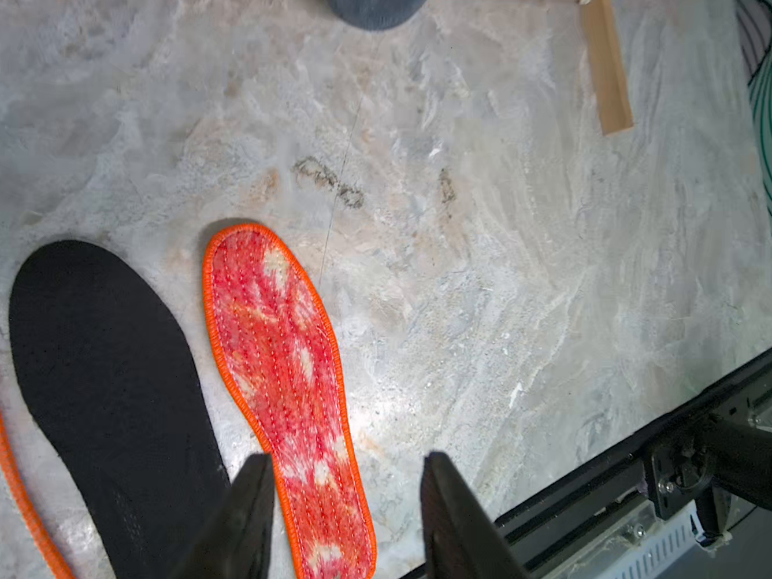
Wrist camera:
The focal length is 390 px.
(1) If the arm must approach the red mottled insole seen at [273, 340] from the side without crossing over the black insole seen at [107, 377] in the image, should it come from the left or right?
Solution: right
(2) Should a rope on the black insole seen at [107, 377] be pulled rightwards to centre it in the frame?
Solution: yes
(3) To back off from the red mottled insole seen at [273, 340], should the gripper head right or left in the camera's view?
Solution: right
